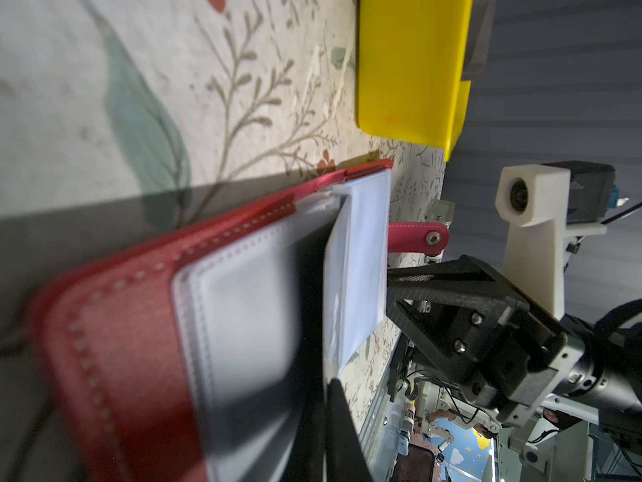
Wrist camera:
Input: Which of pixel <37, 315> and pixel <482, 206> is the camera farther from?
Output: pixel <482, 206>
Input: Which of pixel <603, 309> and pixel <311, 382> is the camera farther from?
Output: pixel <603, 309>
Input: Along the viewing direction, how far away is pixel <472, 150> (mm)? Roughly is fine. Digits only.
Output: 588
